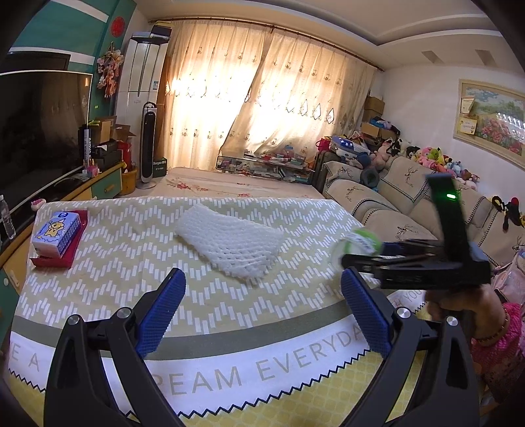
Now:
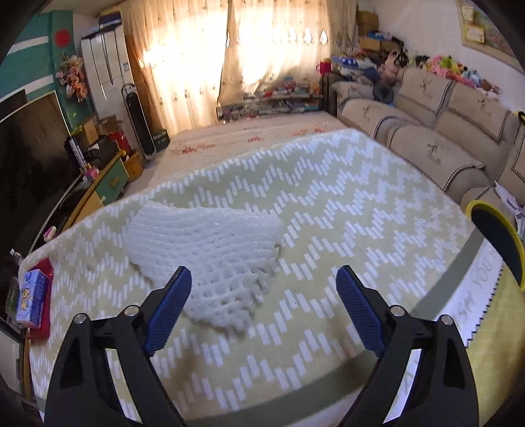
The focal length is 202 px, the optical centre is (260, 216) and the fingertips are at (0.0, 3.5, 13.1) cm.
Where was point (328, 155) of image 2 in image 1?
[312, 212]
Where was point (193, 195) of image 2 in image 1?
[226, 211]
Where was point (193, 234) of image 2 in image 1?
[227, 230]
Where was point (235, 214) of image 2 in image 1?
[258, 225]
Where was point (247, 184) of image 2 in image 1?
[261, 215]
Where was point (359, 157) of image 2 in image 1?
[333, 217]
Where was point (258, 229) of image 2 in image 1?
[272, 233]
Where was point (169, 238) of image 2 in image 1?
[210, 228]
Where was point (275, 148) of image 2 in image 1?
[280, 199]
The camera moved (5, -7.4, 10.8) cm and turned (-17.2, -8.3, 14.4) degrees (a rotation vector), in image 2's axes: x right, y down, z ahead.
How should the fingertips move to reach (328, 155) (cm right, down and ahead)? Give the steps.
Same point in image 1: (312, 212)
Lens distortion: too large to triangulate
Depth by eye ≈ 24.4 cm
Right of the camera ≈ 8.9 cm
Down from the camera ≈ -8.0 cm
Offset = (right, down, depth) − fingertips = (8.9, -8.0, 24.4) − (0.0, 3.5, 13.1) = (8.9, -11.5, 11.3) cm
Between the fingers? no
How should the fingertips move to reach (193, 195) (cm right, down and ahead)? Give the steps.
Same point in image 1: (226, 211)
Lens distortion: small
Corrected for the turn = (226, 211) rotated by (17.2, 8.3, -14.4) degrees = (247, 154)
Shift in x = 247 − 193 = 54 px
Pixels from centre = 247 − 260 = -13 px
Depth = (focal length × move right − pixels from centre × move ahead) ÷ shift = (202 × 5 − (-13) × 10.8) ÷ 54 = (1010 − (-140.4)) ÷ 54 = 1150.4 ÷ 54 = 21.3 cm
Right of the camera ≈ -7.4 cm
Down from the camera ≈ -2.3 cm
Offset = (right, down, depth) − fingertips = (-7.4, -2.3, 21.3) − (0.0, 3.5, 13.1) = (-7.4, -5.8, 8.2) cm
Between the fingers? no
